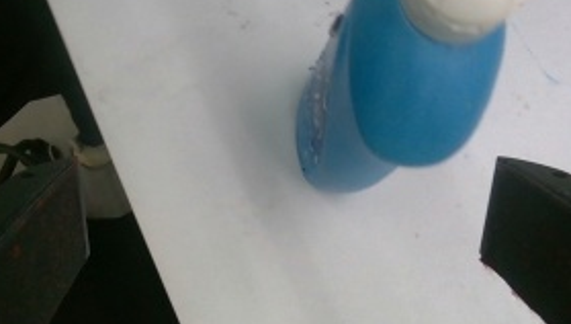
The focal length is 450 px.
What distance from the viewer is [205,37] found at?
12.57 inches

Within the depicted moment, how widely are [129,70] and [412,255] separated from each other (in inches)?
9.31

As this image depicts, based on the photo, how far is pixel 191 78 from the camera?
31.6cm

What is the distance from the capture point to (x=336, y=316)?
11.94 inches

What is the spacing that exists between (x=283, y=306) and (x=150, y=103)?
16.9cm

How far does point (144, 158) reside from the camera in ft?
1.016

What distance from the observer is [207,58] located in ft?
1.042

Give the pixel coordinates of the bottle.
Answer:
(404,68)

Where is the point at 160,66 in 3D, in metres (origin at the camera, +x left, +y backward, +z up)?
(0.092, -0.317, 0.070)

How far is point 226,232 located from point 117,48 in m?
0.157

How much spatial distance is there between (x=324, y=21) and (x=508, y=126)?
14.6 centimetres

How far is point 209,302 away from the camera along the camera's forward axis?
30.2 cm

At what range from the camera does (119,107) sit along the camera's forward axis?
31.4cm

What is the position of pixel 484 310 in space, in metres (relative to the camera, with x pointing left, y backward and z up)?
(-0.127, -0.304, -0.096)

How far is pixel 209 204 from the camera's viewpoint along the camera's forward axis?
1.008 feet
